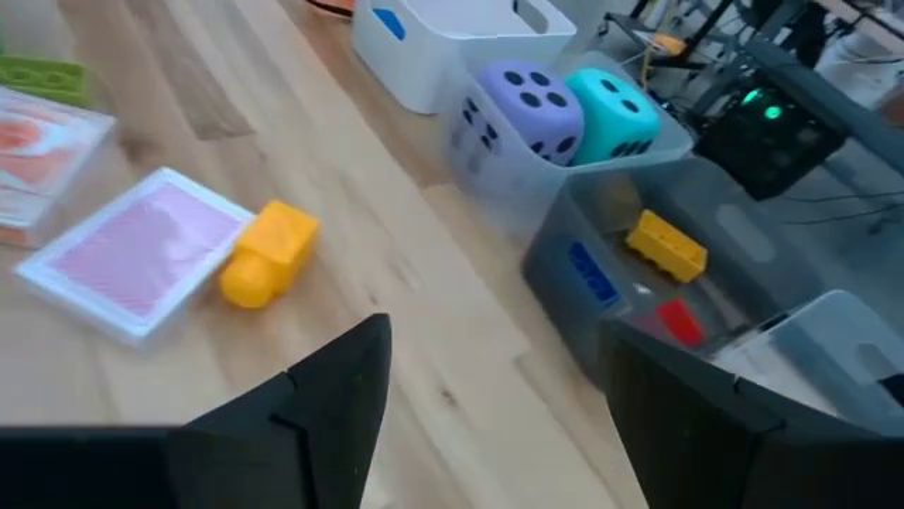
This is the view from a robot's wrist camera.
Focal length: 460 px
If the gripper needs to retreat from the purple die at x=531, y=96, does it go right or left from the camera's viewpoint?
Left.

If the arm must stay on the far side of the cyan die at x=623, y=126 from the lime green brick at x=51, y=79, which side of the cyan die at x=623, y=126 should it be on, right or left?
Right.

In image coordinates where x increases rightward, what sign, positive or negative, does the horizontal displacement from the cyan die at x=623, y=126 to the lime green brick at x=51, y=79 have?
Negative.

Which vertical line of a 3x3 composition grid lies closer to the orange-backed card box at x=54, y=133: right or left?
Left.

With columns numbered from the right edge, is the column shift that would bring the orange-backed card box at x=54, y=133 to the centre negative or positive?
Negative.

